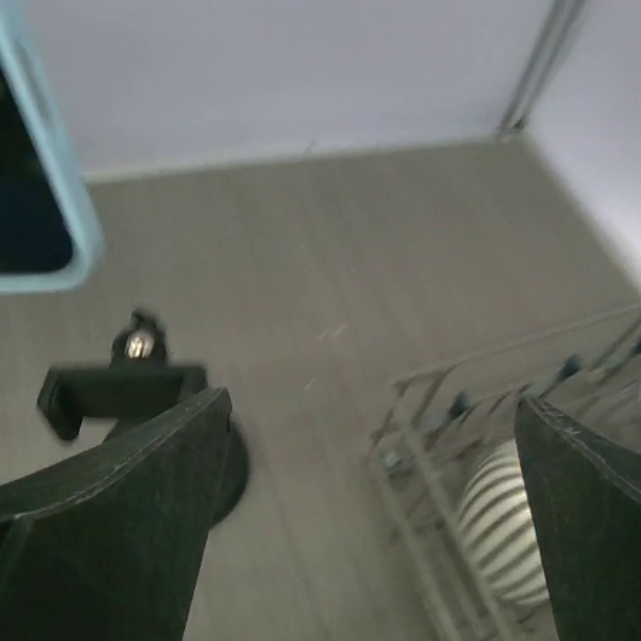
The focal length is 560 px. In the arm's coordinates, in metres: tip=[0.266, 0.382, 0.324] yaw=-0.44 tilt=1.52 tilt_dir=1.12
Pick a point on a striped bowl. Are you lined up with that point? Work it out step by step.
Striped bowl: pixel (494, 512)
Spot straight below the gripper: (284, 621)
Offset right in the picture ≈ 0.110 m
Offset up in the picture ≈ 0.043 m
Picture right, in the arm's axes = (cos(yaw), sin(yaw)) = (cos(-0.44), sin(-0.44)) = (0.905, -0.426)
Picture up, in the arm's axes = (-sin(yaw), cos(yaw)) = (0.426, 0.905)
Move = offset right * picture right + offset up * picture up = 0.110 * (0.905, -0.426) + 0.043 * (0.426, 0.905) = (0.118, -0.008) m
Goal = tip + move = (0.266, 0.382) + (0.118, -0.008) = (0.384, 0.374) m
Length of the move = sqrt(0.118^2 + (-0.008)^2) = 0.118 m
Lined up (within 0.02 m)? 0.118 >= 0.02, so no
